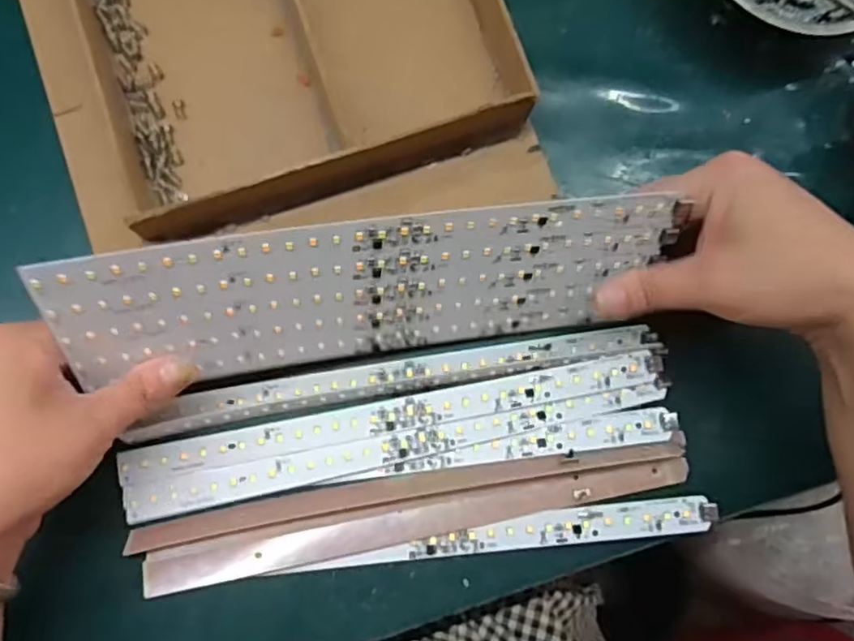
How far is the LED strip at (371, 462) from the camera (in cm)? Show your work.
Opposite edges: (123, 504), (563, 428)
Physical size ≈ 23.1 cm
Size in pixels = √((563 - 123)² + (504 - 428)²) = 447 px
Focal length ≈ 630 px
Depth = focal length × physical size / size in pixels = 630 × 23.1 / 447 = 32.6 cm
